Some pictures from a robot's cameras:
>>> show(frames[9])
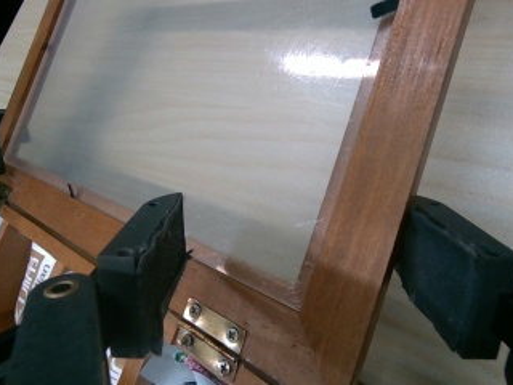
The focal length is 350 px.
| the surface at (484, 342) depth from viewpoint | 6.6 cm |
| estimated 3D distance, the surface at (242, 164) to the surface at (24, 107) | 16.3 cm |
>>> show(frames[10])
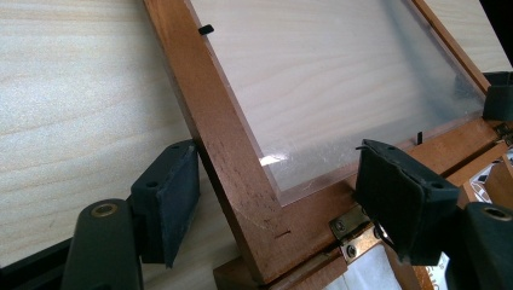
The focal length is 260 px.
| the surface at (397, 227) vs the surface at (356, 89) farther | The surface at (356, 89) |
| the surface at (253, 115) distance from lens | 15.0 cm |
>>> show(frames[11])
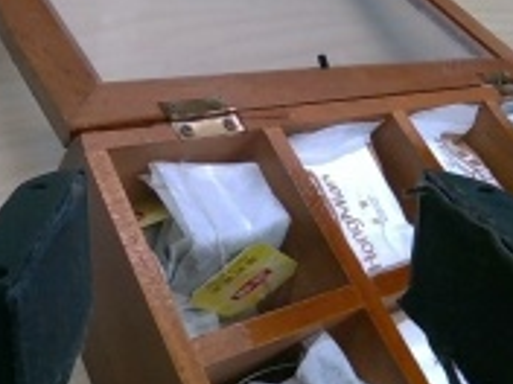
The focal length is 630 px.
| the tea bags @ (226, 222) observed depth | 17.9 cm |
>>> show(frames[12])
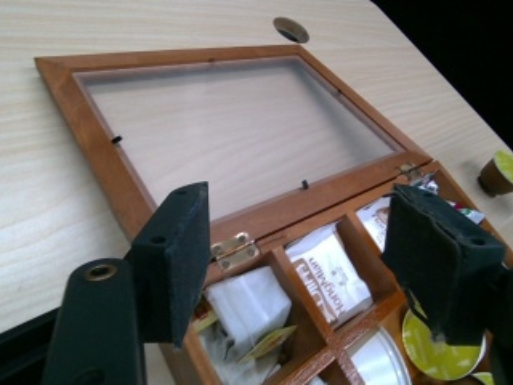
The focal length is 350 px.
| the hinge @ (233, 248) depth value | 18.5 cm |
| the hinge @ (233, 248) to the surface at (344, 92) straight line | 22.6 cm |
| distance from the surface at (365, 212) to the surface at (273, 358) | 11.4 cm |
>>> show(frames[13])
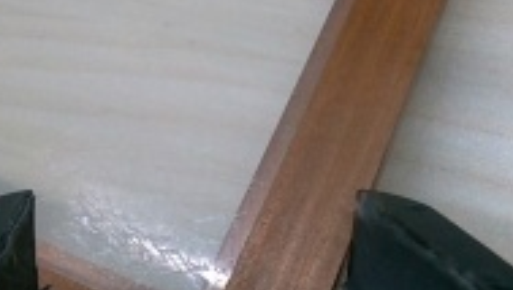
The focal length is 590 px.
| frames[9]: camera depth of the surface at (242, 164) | 18.5 cm |
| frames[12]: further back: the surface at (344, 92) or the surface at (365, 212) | The surface at (344, 92) |
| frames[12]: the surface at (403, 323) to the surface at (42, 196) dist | 22.8 cm |
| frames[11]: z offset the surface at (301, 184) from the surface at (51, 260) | 11.8 cm |
